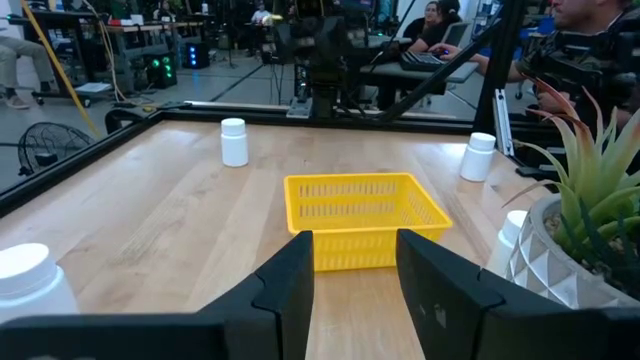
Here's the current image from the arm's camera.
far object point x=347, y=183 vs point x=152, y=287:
Point x=347, y=183.
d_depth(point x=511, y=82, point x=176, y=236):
335 millimetres.
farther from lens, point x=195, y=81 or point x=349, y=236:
Point x=195, y=81.
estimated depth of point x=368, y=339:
258 millimetres.
